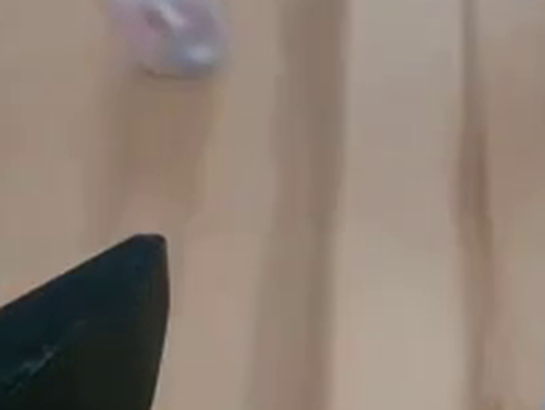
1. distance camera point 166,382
Somewhere near 0.250 m.
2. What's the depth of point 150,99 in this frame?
Approximately 0.303 m.
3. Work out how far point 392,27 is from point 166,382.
Straight line: 0.146 m.
